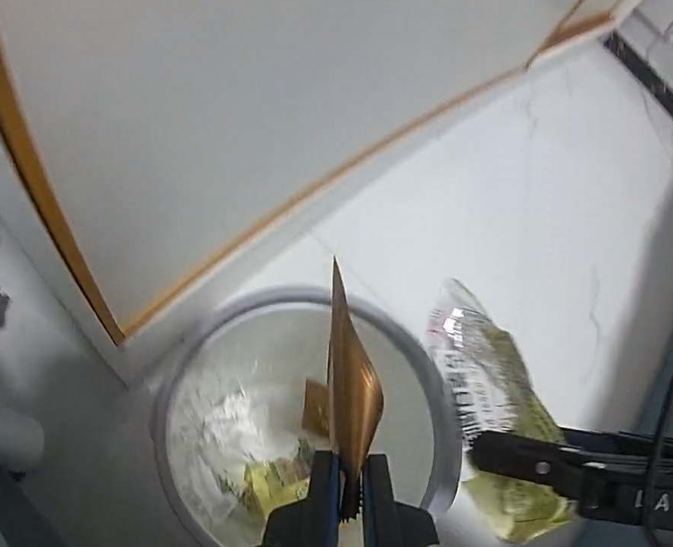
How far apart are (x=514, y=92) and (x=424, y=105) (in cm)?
39.0

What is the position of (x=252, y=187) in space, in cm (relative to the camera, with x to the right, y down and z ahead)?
(-7.2, -7.6, 39.8)

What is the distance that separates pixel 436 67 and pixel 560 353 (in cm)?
40.7

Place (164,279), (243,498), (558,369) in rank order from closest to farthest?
1. (243,498)
2. (164,279)
3. (558,369)

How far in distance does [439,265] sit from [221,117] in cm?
38.9

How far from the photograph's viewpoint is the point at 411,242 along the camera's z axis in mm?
601

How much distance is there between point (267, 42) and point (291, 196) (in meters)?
0.243

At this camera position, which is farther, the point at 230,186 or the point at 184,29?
the point at 230,186

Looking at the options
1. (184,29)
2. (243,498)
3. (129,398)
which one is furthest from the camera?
(129,398)

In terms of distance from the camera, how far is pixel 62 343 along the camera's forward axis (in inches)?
18.21

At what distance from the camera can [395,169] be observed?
0.654m

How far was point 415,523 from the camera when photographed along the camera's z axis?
8.4 centimetres

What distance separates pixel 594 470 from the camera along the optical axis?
0.124 meters

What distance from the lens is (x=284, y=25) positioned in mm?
243

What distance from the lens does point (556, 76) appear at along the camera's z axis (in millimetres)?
914

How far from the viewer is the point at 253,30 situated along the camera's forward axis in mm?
229

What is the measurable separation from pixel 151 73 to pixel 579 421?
2.017 feet

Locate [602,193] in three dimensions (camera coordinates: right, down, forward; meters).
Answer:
(0.494, -0.169, 0.769)

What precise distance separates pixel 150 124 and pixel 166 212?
9.6 centimetres

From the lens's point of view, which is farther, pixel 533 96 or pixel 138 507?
pixel 533 96

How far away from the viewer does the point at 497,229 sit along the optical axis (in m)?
0.651

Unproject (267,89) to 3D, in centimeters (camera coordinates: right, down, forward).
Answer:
(-4.5, -12.3, 29.2)

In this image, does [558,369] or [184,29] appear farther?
[558,369]
